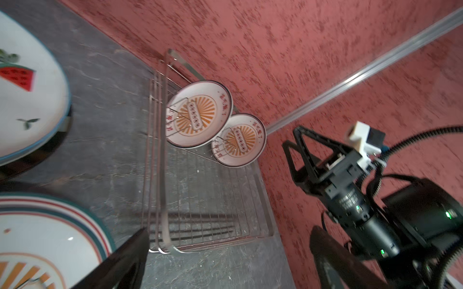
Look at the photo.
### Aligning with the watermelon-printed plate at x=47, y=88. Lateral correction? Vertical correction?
That's 9.6 inches left and 2.0 inches up.

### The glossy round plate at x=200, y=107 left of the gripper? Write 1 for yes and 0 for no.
1

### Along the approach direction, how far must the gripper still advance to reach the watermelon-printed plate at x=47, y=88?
6.4 inches or so.

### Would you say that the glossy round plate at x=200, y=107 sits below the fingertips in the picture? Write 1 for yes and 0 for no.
0.

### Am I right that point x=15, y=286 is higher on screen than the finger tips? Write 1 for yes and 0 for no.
0.

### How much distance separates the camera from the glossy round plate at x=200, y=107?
15.4 inches or so.

